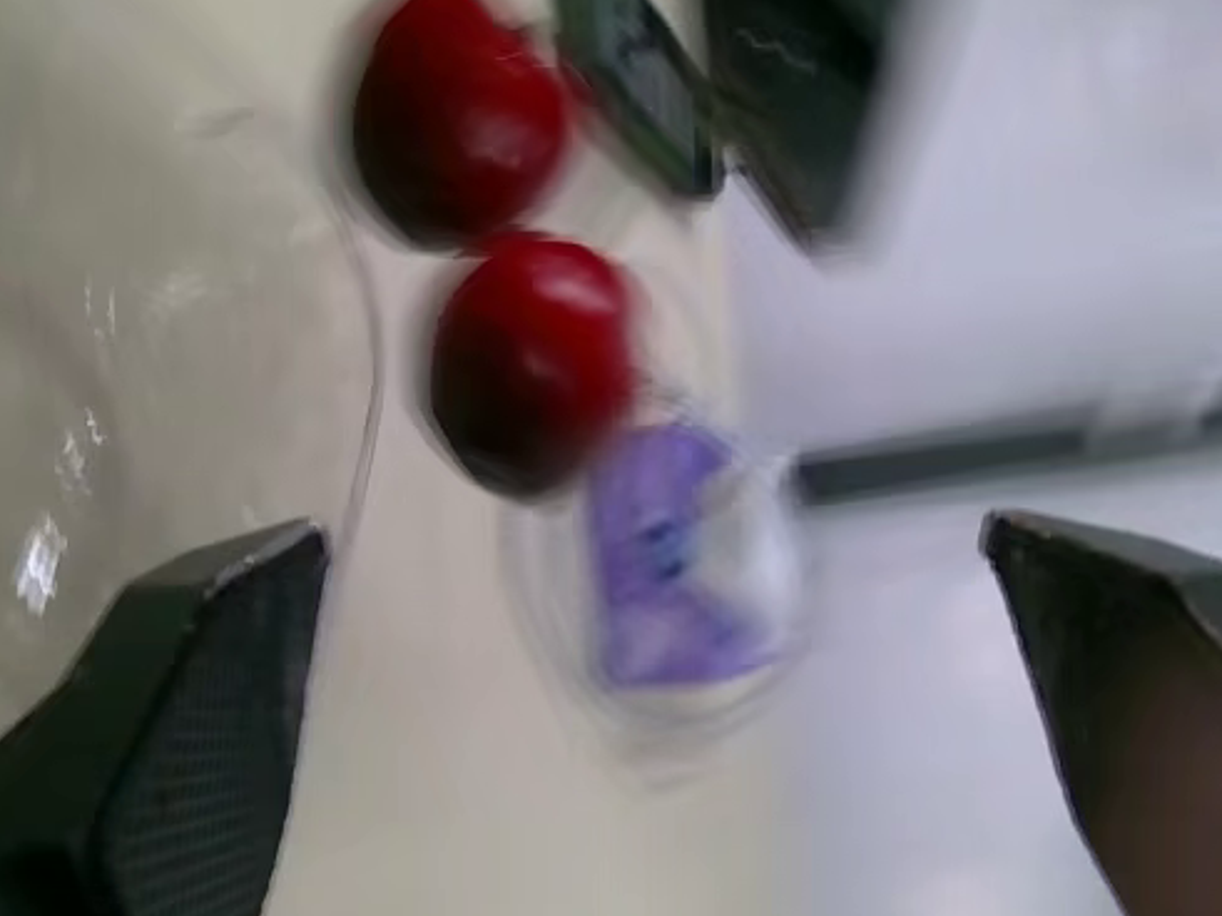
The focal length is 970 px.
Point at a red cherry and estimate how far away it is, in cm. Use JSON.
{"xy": [531, 367], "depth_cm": 9.8}
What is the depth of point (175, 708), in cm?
6.3
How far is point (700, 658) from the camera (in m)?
0.43
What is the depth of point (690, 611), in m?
0.42
